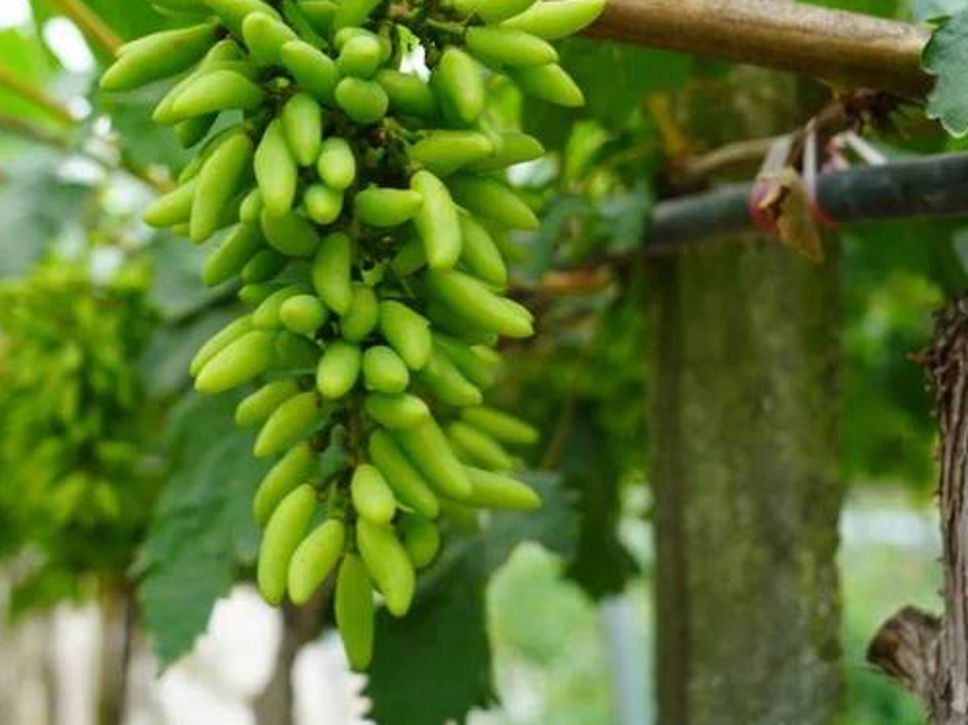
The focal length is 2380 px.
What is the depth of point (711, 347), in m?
1.005
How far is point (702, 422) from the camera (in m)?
1.001
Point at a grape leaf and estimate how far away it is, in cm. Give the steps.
Position in the image: (198, 524)
Edge pixels: (167, 664), (227, 397)
Size in pixels = √((227 - 167)² + (664 - 397)²) = 274 px
Physical size ≈ 11.7 cm
Depth = focal length · physical size / size in pixels = 2380 · 11.7 / 274 = 101.6 cm
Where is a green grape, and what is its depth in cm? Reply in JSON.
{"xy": [352, 200], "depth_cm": 69.3}
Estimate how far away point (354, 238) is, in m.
0.695
